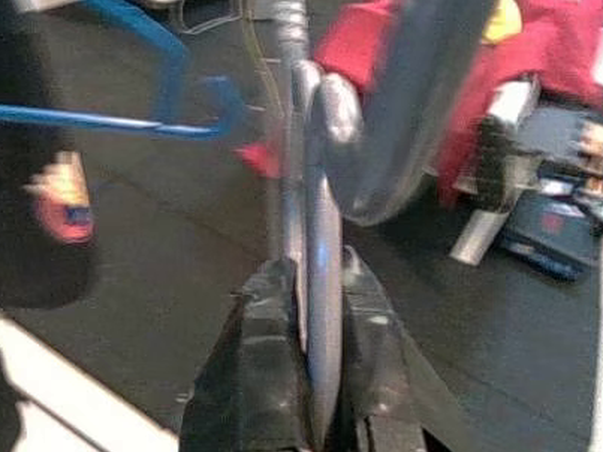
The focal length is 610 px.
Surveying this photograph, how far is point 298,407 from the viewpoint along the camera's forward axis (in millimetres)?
69

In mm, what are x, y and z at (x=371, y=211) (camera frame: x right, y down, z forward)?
(8, -2, 68)

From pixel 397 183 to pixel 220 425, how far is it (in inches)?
1.30

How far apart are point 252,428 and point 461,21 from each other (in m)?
0.047

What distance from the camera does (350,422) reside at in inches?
2.75

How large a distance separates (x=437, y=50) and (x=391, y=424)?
0.132 ft

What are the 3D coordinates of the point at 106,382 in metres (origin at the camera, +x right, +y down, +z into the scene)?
(-0.327, 0.263, 0.998)

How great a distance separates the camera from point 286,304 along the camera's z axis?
83mm

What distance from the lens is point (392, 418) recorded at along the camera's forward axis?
0.069m

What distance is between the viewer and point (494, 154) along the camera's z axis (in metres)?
1.044

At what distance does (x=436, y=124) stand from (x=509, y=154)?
1.043 metres

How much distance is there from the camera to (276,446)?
0.064 metres

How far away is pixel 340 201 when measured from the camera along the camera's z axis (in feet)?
0.221

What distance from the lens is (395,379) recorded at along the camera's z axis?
74mm

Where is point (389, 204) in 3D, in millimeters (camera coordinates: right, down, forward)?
(10, -2, 68)

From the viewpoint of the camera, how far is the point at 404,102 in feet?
0.209
